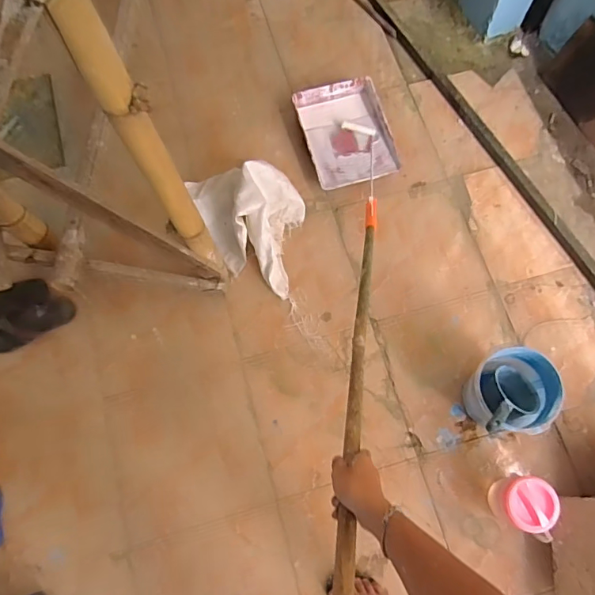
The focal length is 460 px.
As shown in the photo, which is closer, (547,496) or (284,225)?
(547,496)

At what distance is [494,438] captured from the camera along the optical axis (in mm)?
1264

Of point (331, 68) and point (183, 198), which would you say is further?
point (331, 68)

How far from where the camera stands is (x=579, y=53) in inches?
61.26

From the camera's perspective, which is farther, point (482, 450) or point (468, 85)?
point (468, 85)

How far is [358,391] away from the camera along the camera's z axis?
778 mm

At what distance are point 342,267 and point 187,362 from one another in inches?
21.69

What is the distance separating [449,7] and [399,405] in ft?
4.946

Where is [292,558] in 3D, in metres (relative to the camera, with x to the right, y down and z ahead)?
(-0.013, 0.678, 1.162)

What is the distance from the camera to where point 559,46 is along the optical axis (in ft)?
5.414

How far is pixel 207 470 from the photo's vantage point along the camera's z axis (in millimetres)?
1253

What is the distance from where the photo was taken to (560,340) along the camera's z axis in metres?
1.339

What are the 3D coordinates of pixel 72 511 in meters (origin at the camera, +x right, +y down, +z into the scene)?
(-0.601, 0.573, 1.227)

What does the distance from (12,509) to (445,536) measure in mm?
1155

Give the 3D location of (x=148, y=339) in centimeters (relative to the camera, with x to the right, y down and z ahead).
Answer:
(-44.8, 12.8, 140.9)

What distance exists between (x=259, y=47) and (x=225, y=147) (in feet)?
1.527

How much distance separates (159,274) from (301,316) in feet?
1.474

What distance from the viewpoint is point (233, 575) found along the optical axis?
1163mm

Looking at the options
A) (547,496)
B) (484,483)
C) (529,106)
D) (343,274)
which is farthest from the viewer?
(529,106)

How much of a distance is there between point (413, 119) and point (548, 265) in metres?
0.673

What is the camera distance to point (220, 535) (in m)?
1.197

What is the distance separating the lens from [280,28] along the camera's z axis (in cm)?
183.5

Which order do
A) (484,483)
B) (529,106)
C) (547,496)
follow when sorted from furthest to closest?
(529,106) > (484,483) > (547,496)
